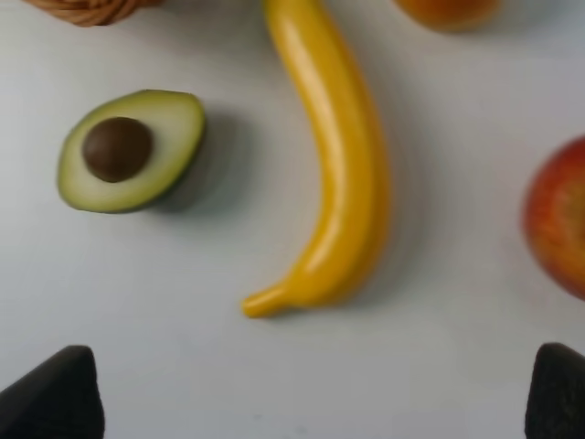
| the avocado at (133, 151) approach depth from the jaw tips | 19 cm |
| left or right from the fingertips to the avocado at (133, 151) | left |
